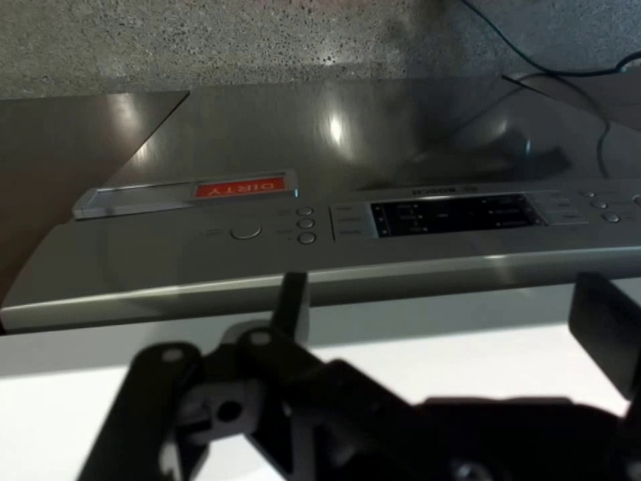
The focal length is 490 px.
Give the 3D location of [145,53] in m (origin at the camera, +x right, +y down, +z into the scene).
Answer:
(-0.349, -0.376, 1.004)

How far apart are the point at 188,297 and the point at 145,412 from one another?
0.718 feet

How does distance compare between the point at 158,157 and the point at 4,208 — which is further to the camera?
the point at 158,157

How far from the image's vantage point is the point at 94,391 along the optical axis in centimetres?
27.3

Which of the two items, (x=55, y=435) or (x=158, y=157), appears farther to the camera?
(x=158, y=157)

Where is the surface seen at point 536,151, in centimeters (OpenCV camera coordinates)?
(22.6, -9.3, 50.3)

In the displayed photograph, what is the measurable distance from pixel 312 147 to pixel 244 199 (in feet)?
0.574

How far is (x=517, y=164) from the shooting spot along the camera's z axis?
46.8cm

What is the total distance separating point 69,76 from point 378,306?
97.6cm

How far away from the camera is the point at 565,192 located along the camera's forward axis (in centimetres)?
37.0

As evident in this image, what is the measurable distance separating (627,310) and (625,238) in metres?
0.230

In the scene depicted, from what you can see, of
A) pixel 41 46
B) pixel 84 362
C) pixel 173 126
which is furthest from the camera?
pixel 41 46

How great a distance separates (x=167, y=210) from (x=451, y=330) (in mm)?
238

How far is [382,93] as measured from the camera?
85.6 centimetres

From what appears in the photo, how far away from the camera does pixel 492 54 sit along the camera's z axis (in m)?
1.025

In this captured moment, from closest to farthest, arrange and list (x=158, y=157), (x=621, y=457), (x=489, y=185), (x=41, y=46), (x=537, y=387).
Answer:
(x=621, y=457) < (x=537, y=387) < (x=489, y=185) < (x=158, y=157) < (x=41, y=46)

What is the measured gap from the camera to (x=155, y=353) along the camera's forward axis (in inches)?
4.27

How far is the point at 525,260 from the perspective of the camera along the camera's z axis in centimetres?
31.1

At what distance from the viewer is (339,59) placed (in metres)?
1.021

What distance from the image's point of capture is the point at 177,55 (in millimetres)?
1009

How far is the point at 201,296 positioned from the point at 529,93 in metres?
0.704

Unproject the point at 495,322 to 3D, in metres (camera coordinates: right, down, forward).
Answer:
(0.103, 0.048, 0.282)
